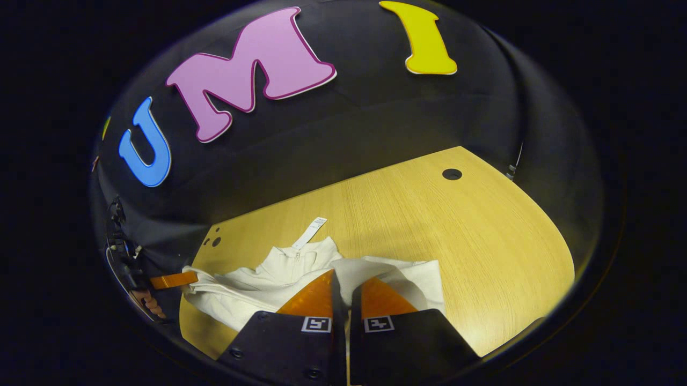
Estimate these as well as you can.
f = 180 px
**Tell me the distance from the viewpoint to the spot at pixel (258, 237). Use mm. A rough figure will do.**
Roughly 471 mm from the viewpoint.

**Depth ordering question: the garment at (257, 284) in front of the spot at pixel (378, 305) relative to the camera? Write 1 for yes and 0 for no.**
0

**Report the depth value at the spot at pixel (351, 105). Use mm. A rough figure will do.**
I'd say 336 mm.

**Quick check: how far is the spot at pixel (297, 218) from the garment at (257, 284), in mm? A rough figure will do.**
Around 240 mm.

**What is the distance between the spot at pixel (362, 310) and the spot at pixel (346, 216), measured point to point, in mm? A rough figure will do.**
Around 347 mm, point to point.

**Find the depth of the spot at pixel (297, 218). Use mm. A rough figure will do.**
Around 484 mm.

